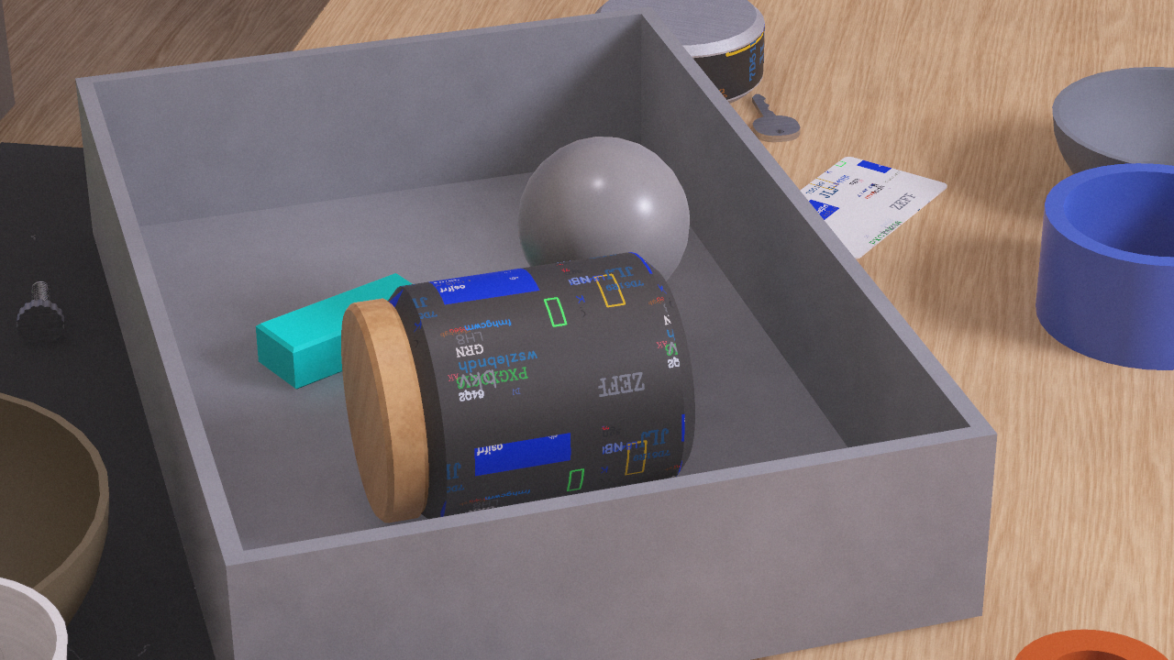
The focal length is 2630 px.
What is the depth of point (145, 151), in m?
1.152
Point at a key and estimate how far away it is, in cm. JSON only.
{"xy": [773, 124], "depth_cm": 125.9}
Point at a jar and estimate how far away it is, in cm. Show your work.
Pixel: (517, 387)
Opposite edges: (348, 413), (689, 356)
Span in the image = √((689 − 348)² + (413 − 356)²) = 346 px
True span ≈ 13.0 cm
Depth = focal length × true span ÷ span in the image = 2630 × 13.0 ÷ 346 = 98.8 cm
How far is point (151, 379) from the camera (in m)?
0.982
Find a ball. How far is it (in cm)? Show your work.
Pixel: (603, 205)
Opposite edges: (521, 196), (689, 214)
Span in the image = √((689 − 521)² + (214 − 196)²) = 169 px
True span ≈ 6.5 cm
Depth = focal length × true span ÷ span in the image = 2630 × 6.5 ÷ 169 = 101.2 cm
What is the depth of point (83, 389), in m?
1.055
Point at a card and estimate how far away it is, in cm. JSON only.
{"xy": [868, 201], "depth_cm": 119.5}
